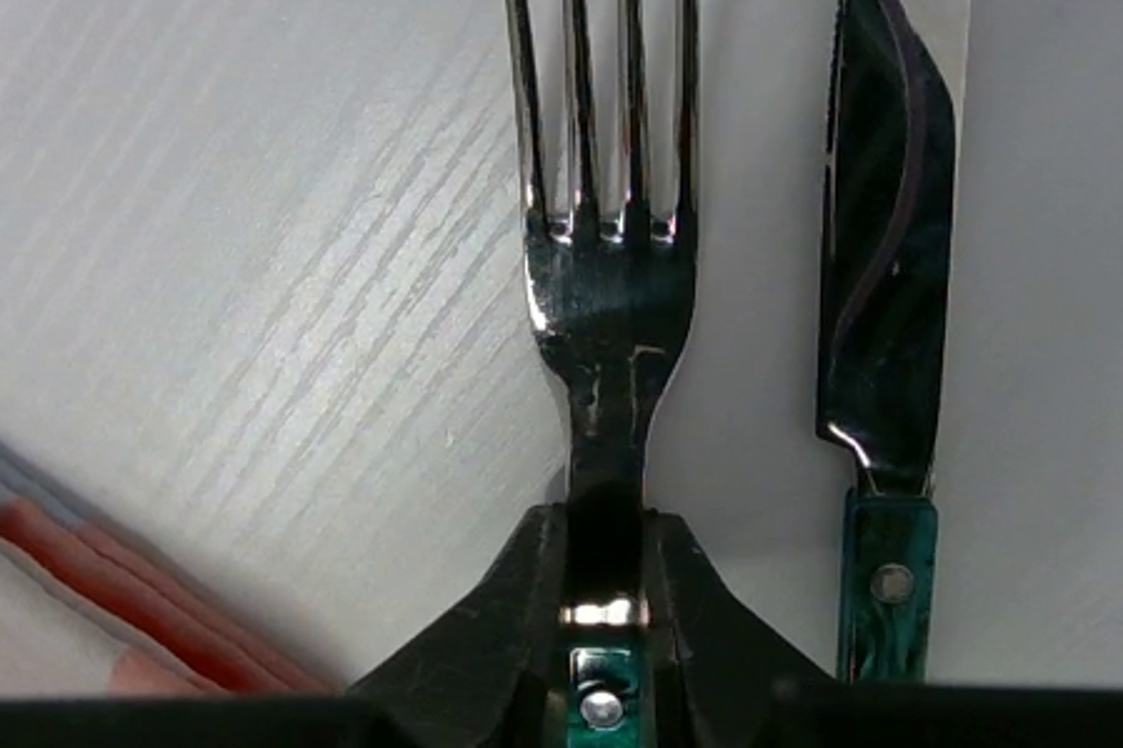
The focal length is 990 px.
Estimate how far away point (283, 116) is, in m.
0.13
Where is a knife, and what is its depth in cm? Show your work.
Location: (891, 111)
Opposite edges: (820, 302), (943, 307)
Size in pixels = √((943 - 820)² + (307 - 302)²) = 123 px
True size ≈ 1.6 cm
Distance from the camera = focal length × true size / size in pixels = 990 × 1.6 / 123 = 12.9 cm
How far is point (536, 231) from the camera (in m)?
0.13
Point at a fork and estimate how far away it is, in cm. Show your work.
Location: (606, 271)
Opposite edges: (525, 260), (693, 257)
Size in pixels = √((693 - 525)² + (260 - 257)²) = 168 px
True size ≈ 2.2 cm
Distance from the camera = focal length × true size / size in pixels = 990 × 2.2 / 168 = 13.0 cm
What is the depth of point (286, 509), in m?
0.15
